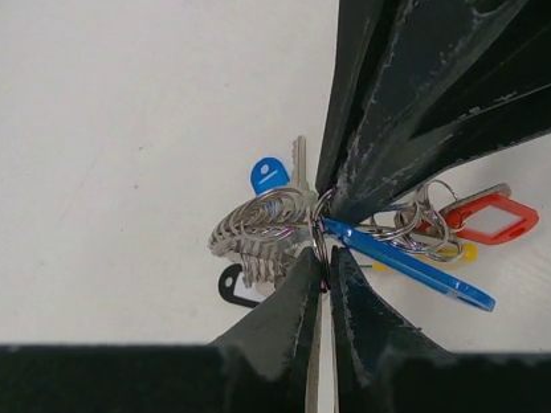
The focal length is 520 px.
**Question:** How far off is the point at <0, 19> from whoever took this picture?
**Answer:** 48.5 centimeters

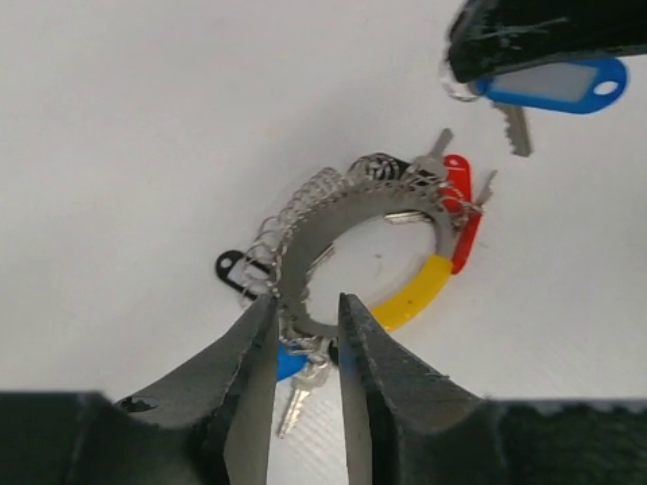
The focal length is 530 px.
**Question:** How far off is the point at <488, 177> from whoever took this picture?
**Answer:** 37.7 centimeters

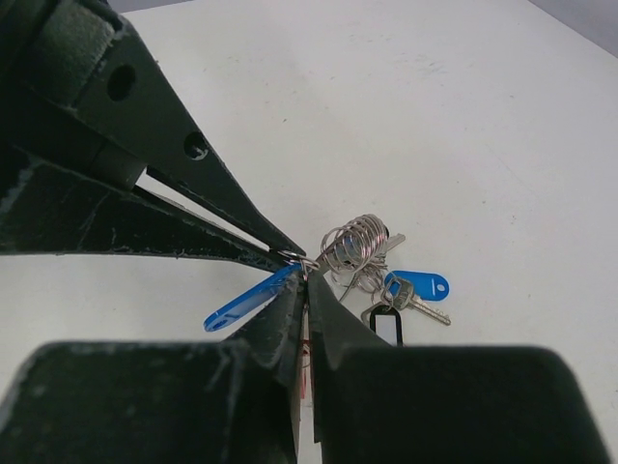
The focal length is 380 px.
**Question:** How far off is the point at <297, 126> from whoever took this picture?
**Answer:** 38.4 centimeters

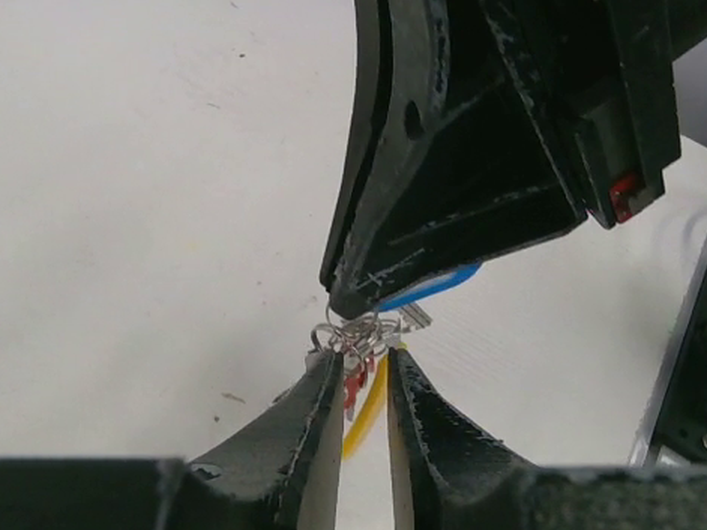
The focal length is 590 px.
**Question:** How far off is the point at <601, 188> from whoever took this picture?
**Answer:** 14.5 centimeters

